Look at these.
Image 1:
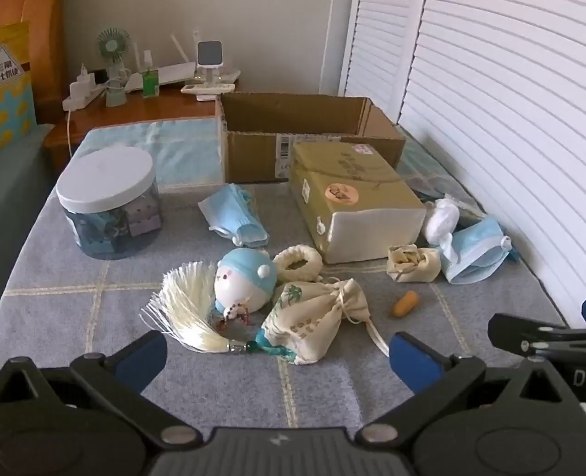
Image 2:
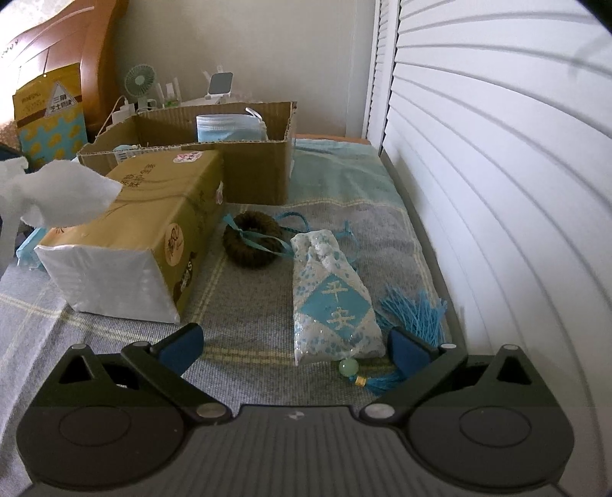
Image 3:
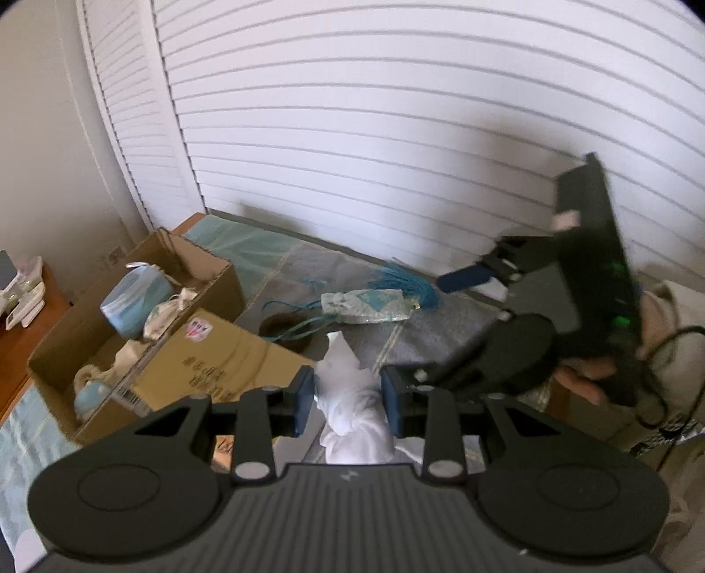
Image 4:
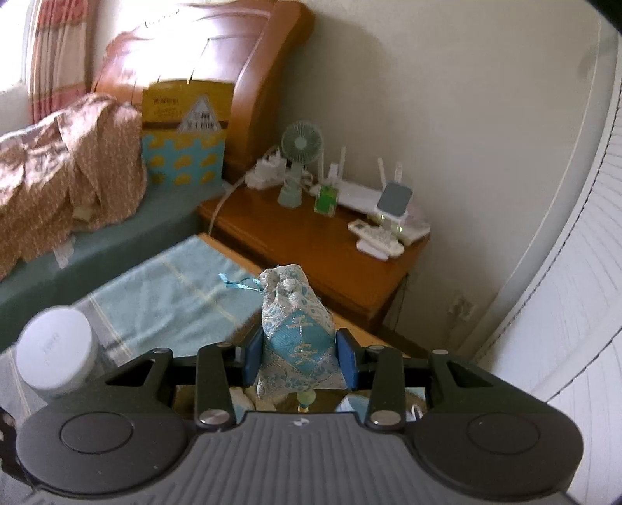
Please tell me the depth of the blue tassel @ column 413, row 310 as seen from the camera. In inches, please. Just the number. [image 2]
6.5
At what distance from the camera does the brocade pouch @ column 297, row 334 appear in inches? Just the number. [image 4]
4.6
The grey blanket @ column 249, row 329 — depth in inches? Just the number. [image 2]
6.1
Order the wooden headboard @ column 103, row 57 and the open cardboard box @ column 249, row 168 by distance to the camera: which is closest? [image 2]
open cardboard box
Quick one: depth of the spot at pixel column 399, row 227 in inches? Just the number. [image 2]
8.9
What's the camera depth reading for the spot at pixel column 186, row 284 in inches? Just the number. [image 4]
14.9
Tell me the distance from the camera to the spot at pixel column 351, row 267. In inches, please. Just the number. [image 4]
22.1
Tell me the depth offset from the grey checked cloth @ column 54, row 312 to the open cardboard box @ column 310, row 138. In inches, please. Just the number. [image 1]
5.4
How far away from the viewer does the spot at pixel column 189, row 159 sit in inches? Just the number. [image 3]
17.7
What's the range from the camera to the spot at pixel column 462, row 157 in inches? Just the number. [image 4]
24.6
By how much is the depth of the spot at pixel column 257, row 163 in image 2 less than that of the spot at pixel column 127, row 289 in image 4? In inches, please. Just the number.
4.8
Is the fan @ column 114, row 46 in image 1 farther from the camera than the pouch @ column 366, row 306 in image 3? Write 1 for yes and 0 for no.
1
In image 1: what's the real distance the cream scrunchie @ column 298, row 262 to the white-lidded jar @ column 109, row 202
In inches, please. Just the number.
6.8
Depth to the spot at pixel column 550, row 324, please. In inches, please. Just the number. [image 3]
6.0
